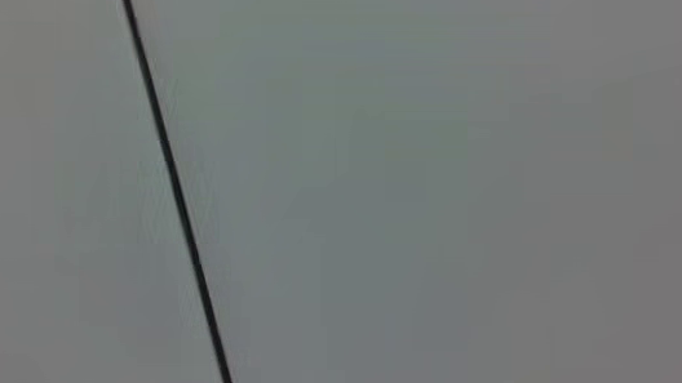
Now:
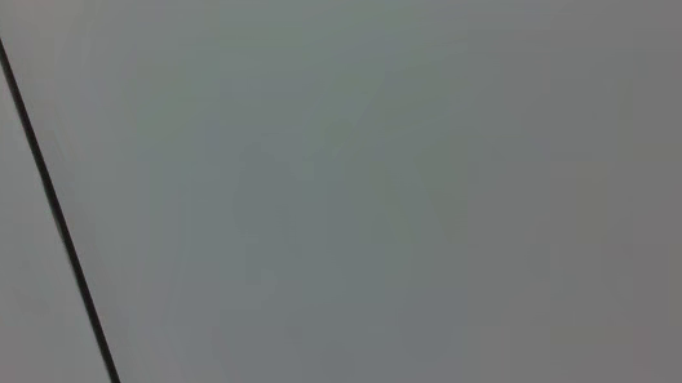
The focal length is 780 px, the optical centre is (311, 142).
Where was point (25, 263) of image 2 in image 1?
[146, 266]
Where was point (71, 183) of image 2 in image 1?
[198, 186]
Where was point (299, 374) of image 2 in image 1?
out of view
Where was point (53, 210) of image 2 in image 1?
[178, 213]
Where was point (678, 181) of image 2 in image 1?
out of view
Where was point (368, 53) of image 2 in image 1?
[529, 65]
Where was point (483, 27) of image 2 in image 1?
[669, 43]
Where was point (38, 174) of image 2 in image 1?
[164, 174]
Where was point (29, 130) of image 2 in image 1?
[158, 127]
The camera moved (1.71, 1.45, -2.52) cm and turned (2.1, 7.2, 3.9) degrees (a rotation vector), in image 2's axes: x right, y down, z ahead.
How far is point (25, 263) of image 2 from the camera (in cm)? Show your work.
Same point in image 1: (146, 266)
Lens distortion: small
Corrected for the turn = (146, 266) rotated by (-2.1, -7.2, -3.9) degrees = (49, 315)
Disparity in y = 315 - 263 = 52 px
Pixels from centre = 315 - 142 = 173 px
Depth = (focal length * move down - pixels from centre * move ahead) / disparity = (780 * 1.45 - 173 * (-2.52)) / 52 = (1131 - (-435.96)) / 52 = 1566.96 / 52 = 30.1 cm
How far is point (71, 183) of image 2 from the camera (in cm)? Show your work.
Same point in image 1: (198, 186)
Lens distortion: small
Corrected for the turn = (198, 186) rotated by (-2.1, -7.2, -3.9) degrees = (99, 228)
Disparity in y = 228 - 183 = 45 px
Pixels from centre = 228 - 142 = 86 px
Depth = (focal length * move down - pixels from centre * move ahead) / disparity = (780 * 1.45 - 86 * (-2.52)) / 45 = (1131 - (-216.72)) / 45 = 1347.72 / 45 = 29.9 cm
